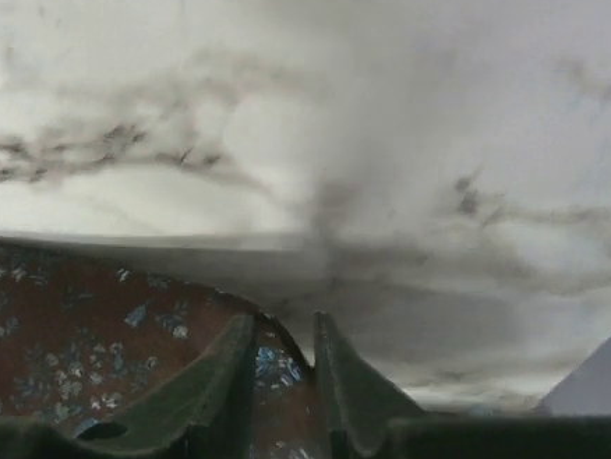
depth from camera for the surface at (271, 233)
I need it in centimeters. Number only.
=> 16.1
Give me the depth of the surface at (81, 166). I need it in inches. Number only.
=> 5.4
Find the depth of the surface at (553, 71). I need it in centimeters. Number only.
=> 12.0
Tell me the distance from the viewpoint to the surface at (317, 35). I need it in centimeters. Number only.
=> 11.2
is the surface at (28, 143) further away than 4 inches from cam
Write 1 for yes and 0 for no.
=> 1
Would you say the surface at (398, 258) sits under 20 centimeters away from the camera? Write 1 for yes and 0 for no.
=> 1
